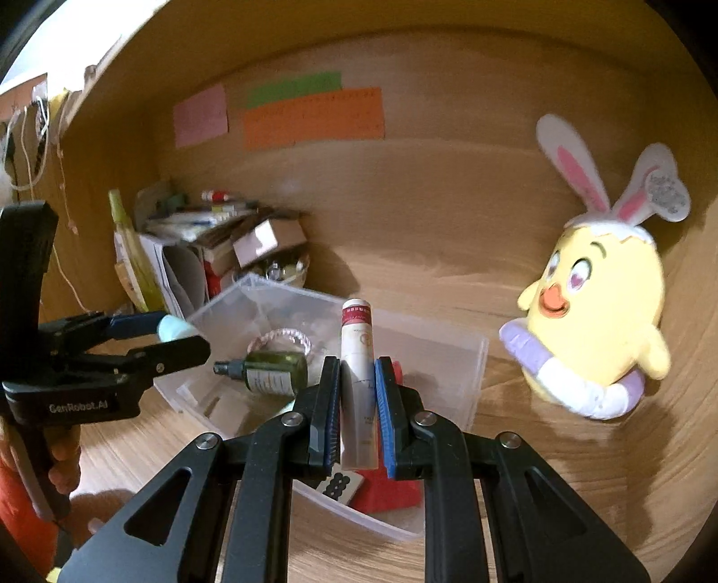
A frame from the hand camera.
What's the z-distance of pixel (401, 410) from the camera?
about 8.3 centimetres

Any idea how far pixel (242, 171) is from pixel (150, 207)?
about 19.0 centimetres

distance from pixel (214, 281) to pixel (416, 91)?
about 34.9 centimetres

